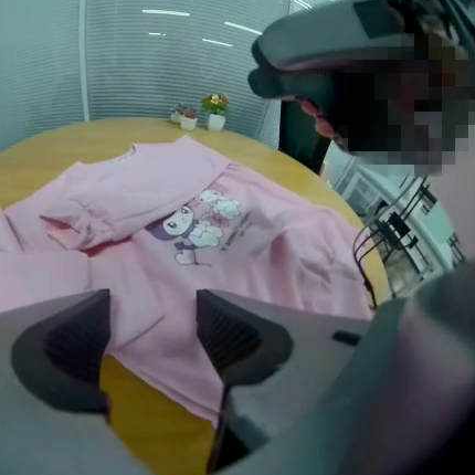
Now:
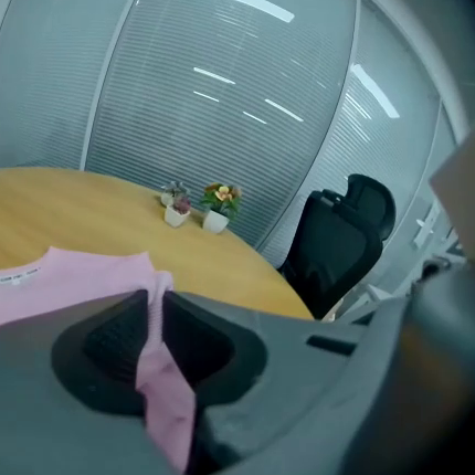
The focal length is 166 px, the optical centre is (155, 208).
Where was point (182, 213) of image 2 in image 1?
[193, 119]
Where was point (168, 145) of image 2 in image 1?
[156, 79]
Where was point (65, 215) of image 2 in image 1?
[119, 132]
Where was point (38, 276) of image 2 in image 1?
[135, 150]
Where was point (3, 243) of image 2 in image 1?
[96, 148]
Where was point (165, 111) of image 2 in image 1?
[146, 51]
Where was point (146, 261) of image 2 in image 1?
[187, 135]
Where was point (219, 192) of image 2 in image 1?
[213, 100]
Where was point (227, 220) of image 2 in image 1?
[224, 119]
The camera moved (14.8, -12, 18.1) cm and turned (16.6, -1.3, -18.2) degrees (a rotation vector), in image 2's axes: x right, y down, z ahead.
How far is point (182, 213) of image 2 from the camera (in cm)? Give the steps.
Same point in image 1: (193, 119)
Lens distortion: too large to triangulate
Depth by eye ~ 43.4 cm
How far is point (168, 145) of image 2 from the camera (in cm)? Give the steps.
Same point in image 1: (156, 79)
Lens distortion: too large to triangulate
Depth by eye ~ 75.7 cm
